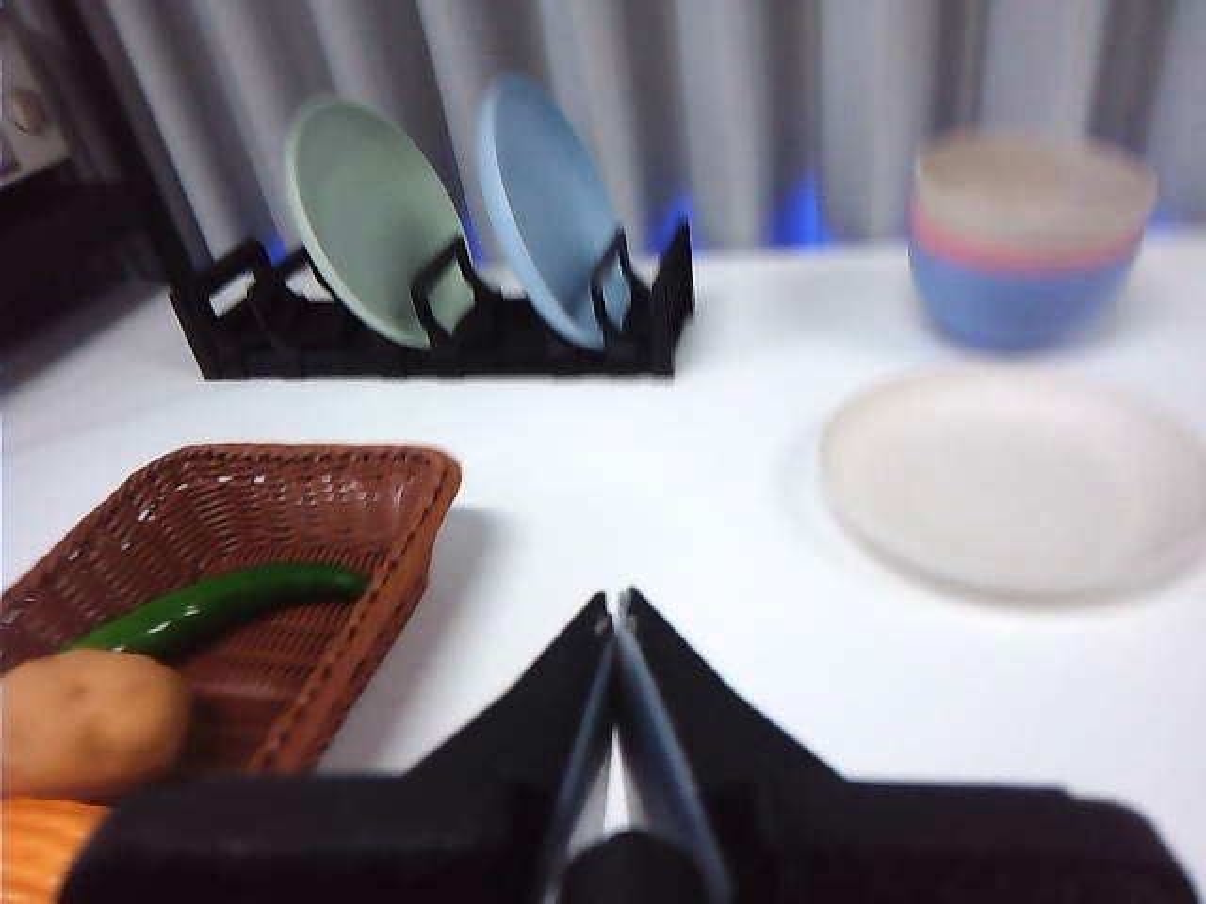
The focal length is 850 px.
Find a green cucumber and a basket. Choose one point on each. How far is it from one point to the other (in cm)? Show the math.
Green cucumber: pixel (211, 605), depth ≈ 41.7 cm
Basket: pixel (357, 496), depth ≈ 47.8 cm
Offset across the image ≈ 7.2 cm
Depth offset = 47.8 − 41.7 = 6.1 cm
Total distance = √(offset across the image² + depth offset²) = √(7.2² + 6.1²) = 9.4 cm
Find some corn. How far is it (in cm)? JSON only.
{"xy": [42, 846], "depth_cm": 28.9}
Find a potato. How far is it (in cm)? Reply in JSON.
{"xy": [85, 720], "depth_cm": 32.7}
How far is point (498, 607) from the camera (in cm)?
45.6
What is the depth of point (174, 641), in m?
0.407
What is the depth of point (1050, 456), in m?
0.499
